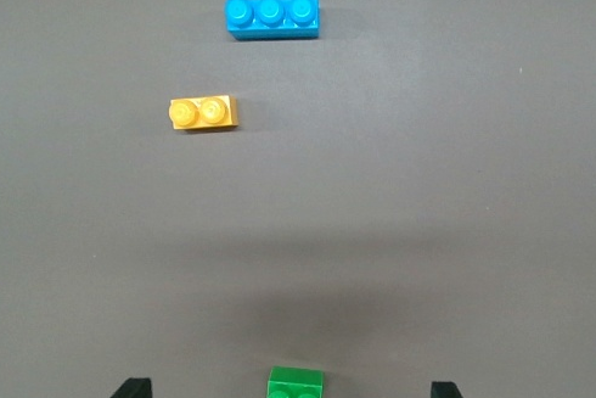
Turning the photo upside down by spinning it 180 degrees, on which side would the yellow block at [189, 112] appear, right or left?
Options: left | right
Answer: right
Suppose the frame gets spun around a half turn. Would the yellow block at [189, 112] then be to the right or left of the green brick at [293, 388]?
Options: right | left
Answer: right
Going to the blue brick at [269, 17] and then back again, does the gripper move leftward first, in the camera's view?
Options: no | yes
Answer: yes
